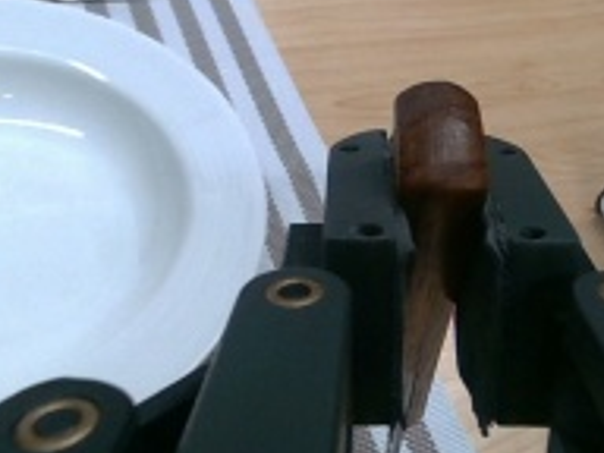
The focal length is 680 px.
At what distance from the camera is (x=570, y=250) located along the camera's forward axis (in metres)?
0.08

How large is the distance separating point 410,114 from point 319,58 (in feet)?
0.98

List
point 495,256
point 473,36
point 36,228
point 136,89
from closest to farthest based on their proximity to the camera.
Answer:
point 495,256 < point 36,228 < point 136,89 < point 473,36

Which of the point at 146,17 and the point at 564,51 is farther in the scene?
the point at 564,51

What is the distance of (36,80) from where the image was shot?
11.97 inches

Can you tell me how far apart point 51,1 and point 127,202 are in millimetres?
148

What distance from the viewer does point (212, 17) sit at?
389mm

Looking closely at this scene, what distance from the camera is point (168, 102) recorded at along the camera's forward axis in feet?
0.98

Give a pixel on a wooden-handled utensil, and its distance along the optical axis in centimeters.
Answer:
(435, 180), 8.9 centimeters

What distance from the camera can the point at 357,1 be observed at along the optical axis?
16.83 inches

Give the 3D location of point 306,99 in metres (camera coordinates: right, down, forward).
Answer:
(0.003, -0.068, 0.365)

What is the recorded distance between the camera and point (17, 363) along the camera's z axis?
0.24 metres

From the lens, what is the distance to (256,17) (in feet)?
1.30

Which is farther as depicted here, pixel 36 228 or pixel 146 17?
pixel 146 17

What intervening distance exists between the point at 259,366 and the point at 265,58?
330 millimetres

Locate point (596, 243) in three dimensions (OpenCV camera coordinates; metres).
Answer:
(0.155, 0.009, 0.344)

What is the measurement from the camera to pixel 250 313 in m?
0.07

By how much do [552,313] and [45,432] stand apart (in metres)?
0.06
